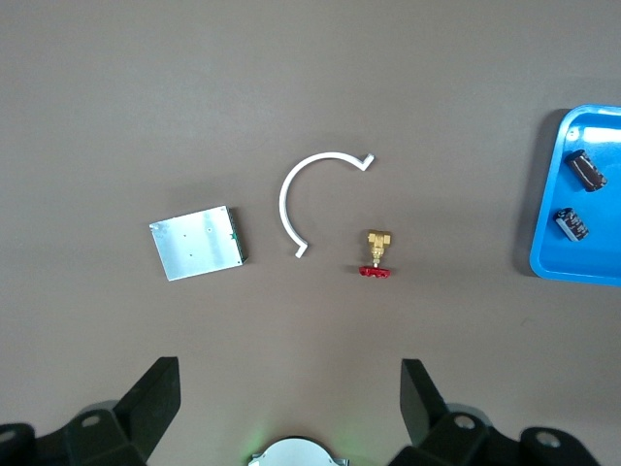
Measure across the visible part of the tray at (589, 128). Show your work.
Actual size ≈ 26.2 cm
Edge pixels: (575, 109), (575, 281)
Apparent size = 281 - 109 = 172 px
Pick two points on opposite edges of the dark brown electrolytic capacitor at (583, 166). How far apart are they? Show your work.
Actual size ≈ 6.6 cm
Edge pixels: (572, 152), (599, 188)
Apparent size = √((599 - 572)² + (188 - 152)²) = 45 px
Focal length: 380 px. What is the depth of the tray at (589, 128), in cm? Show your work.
Depth = focal length × actual size / apparent size = 380 × 26.2 / 172 = 57.9 cm
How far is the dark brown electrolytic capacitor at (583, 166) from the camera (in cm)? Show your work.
Depth = focal length × actual size / apparent size = 380 × 6.6 / 45 = 55.7 cm
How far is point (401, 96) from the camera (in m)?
0.572
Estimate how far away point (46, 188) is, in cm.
63.0
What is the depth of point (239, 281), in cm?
65.0
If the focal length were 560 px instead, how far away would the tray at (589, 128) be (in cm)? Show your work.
Depth = focal length × actual size / apparent size = 560 × 26.2 / 172 = 85.3 cm
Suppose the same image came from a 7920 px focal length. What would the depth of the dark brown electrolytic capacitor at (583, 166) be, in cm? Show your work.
Depth = focal length × actual size / apparent size = 7920 × 6.6 / 45 = 1161.6 cm
